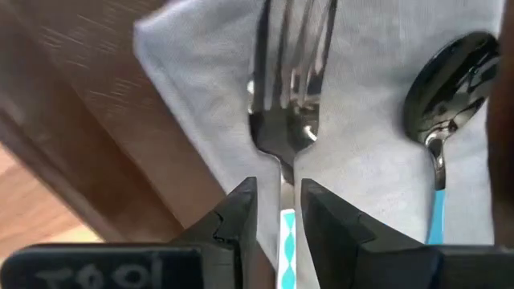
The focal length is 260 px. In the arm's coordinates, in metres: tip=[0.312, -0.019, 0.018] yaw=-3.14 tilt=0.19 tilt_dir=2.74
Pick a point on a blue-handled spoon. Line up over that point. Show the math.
Blue-handled spoon: at (446, 88)
Where the gripper would land: (277, 181)
Gap right in the picture ~ 0.062 m
Gap up in the picture ~ 0.042 m
Picture right, in the arm's axes = (cos(yaw), sin(yaw)) = (cos(-3.14), sin(-3.14)) = (-1.000, -0.002)
Picture up, in the arm's axes = (-sin(yaw), cos(yaw)) = (0.002, -1.000)
Move = gap right * picture right + gap up * picture up = 0.062 * (-1.000, -0.002) + 0.042 * (0.002, -1.000) = (-0.062, -0.042) m
New position = tip + move = (0.312, -0.019) + (-0.062, -0.042) = (0.250, -0.061) m
Length of the move = sqrt((-0.062)**2 + (-0.042)**2) = 0.075 m
Lined up before the move (within 0.02 m)? 0.075 >= 0.02, so no
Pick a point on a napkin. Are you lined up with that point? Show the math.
Napkin: at (362, 160)
Where the gripper would land: (277, 181)
Gap right in the picture ~ 0.039 m
Gap up in the picture ~ 0.008 m
Picture right, in the arm's axes = (cos(yaw), sin(yaw)) = (cos(-3.14), sin(-3.14)) = (-1.000, -0.002)
Picture up, in the arm's axes = (-sin(yaw), cos(yaw)) = (0.002, -1.000)
Move = gap right * picture right + gap up * picture up = 0.039 * (-1.000, -0.002) + 0.008 * (0.002, -1.000) = (-0.039, -0.008) m
New position = tip + move = (0.312, -0.019) + (-0.039, -0.008) = (0.273, -0.027) m
Length of the move = sqrt((-0.039)**2 + (-0.008)**2) = 0.040 m
Lined up (within 0.02 m)? 0.040 >= 0.02, so no
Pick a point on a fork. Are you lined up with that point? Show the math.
Fork: at (286, 120)
Where the gripper would land: (277, 181)
Gap right in the picture ~ 0.002 m
Gap up in the picture ~ 0.029 m
Picture right, in the arm's axes = (cos(yaw), sin(yaw)) = (cos(-3.14), sin(-3.14)) = (-1.000, -0.002)
Picture up, in the arm's axes = (-sin(yaw), cos(yaw)) = (0.002, -1.000)
Move = gap right * picture right + gap up * picture up = 0.002 * (-1.000, -0.002) + 0.029 * (0.002, -1.000) = (-0.002, -0.029) m
New position = tip + move = (0.312, -0.019) + (-0.002, -0.029) = (0.310, -0.048) m
Length of the move = sqrt((-0.002)**2 + (-0.029)**2) = 0.029 m
Lined up (within 0.02 m)? 0.029 >= 0.02, so no
